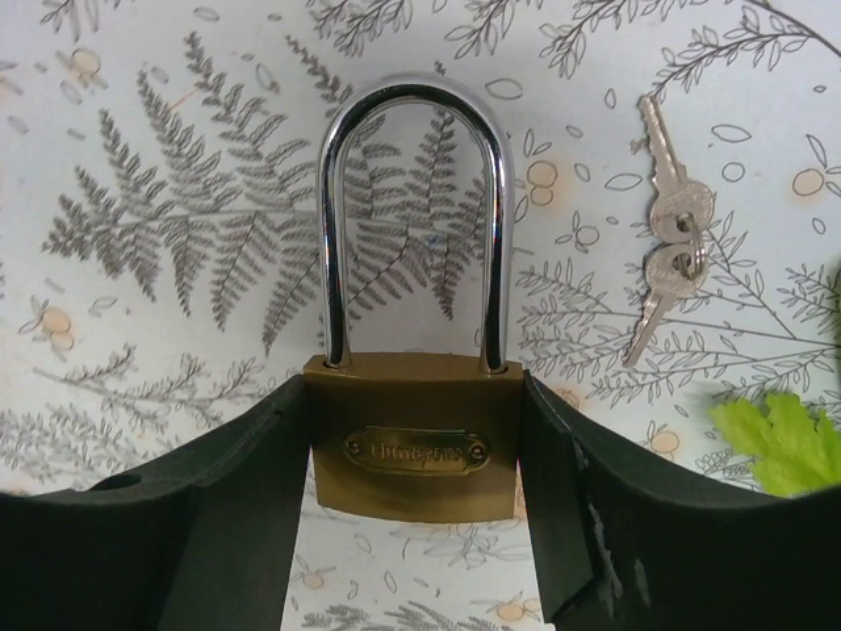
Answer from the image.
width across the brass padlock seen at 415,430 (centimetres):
4.7
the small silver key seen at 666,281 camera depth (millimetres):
164
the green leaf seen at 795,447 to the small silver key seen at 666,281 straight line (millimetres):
74
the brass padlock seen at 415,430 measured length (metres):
0.112
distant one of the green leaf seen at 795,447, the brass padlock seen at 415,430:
green leaf
